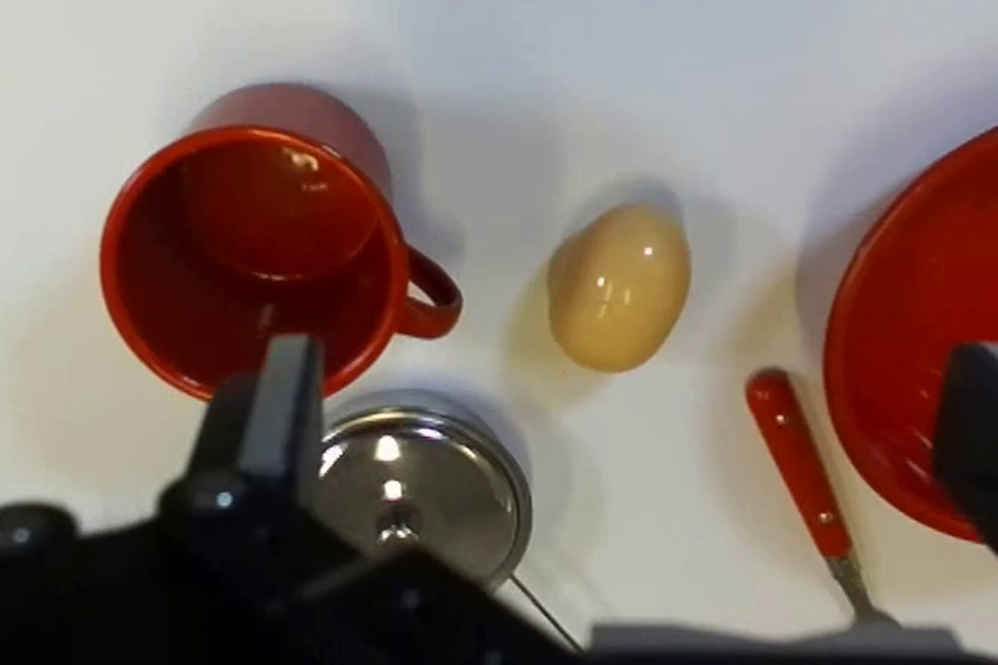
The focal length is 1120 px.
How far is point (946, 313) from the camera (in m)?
0.41
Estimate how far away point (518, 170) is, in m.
0.41
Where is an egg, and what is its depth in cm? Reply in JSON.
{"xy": [623, 290], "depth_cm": 38.2}
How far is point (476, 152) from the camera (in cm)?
40.4
